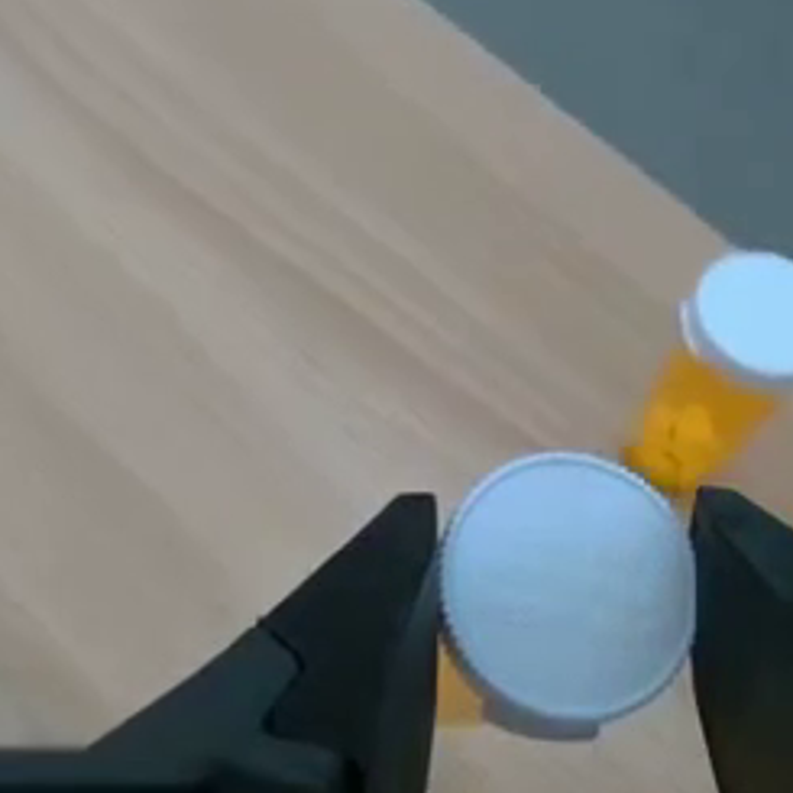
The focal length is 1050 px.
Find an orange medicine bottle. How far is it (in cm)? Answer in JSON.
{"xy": [755, 344], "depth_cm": 18.9}
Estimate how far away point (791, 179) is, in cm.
162.5
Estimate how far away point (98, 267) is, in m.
0.250
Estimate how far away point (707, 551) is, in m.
0.096
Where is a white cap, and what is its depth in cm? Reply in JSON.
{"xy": [561, 564], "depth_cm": 9.5}
